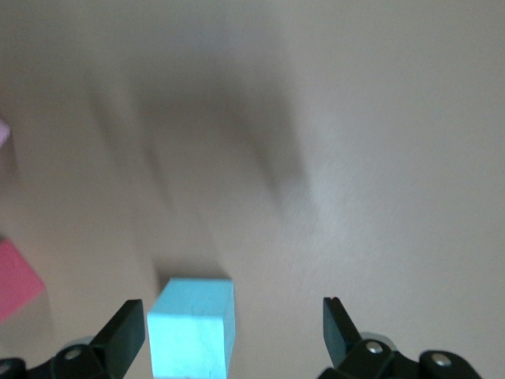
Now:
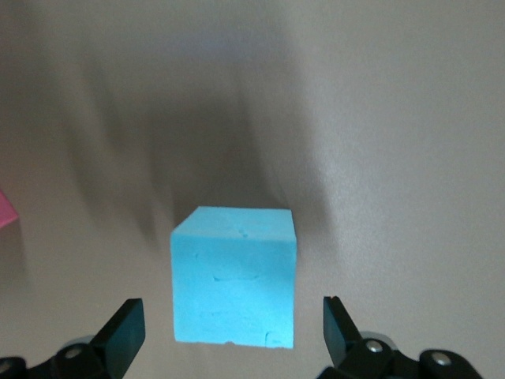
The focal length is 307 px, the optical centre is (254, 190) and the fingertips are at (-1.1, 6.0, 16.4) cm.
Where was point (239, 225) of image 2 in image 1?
[192, 301]
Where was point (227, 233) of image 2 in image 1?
[183, 310]
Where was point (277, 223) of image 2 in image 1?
[218, 298]
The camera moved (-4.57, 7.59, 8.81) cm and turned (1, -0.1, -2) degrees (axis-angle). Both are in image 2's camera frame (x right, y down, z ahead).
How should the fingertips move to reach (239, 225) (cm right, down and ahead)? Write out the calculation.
Match in image 1: (192, 301)
Lens distortion: small
With the camera's turn undone = (192, 301) rotated by (-1, 0.1, 2) degrees = (188, 305)
Disparity in y = 305 - 225 = 80 px
Pixels from centre = 305 - 190 = 115 px
Depth = (focal length * move down - pixels from centre * move ahead) / disparity = (307 * 7.59 - 115 * 8.81) / 80 = (2330.13 - 1013.15) / 80 = 1316.98 / 80 = 16.5 cm
Right of the camera = (x - centre x) * depth / focal length = (239 - 254) * 16.5 / 307 = -0.8 cm
Down from the camera = (y - centre y) * depth / focal length = (225 - 190) * 16.5 / 307 = 1.9 cm
From the fingertips = (right, down, depth) - fingertips = (-0.8, 1.9, 16.5) - (-1.1, 6.0, 16.4) = (0.3, -4.1, 0.1) cm
Between the fingers? no
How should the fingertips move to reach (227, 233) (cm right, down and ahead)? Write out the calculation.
Match in image 1: (183, 310)
Lens distortion: small
With the camera's turn undone = (183, 310) rotated by (-1, 0.1, 2) degrees = (179, 314)
Disparity in y = 314 - 233 = 81 px
Pixels from centre = 314 - 190 = 124 px
Depth = (focal length * move down - pixels from centre * move ahead) / disparity = (307 * 7.59 - 124 * 8.81) / 81 = (2330.13 - 1092.44) / 81 = 1237.69 / 81 = 15.3 cm
Right of the camera = (x - centre x) * depth / focal length = (227 - 254) * 15.3 / 307 = -1.3 cm
Down from the camera = (y - centre y) * depth / focal length = (233 - 190) * 15.3 / 307 = 2.1 cm
From the fingertips = (right, down, depth) - fingertips = (-1.3, 2.1, 15.3) - (-1.1, 6.0, 16.4) = (-0.2, -3.9, -1.1) cm
Between the fingers? no
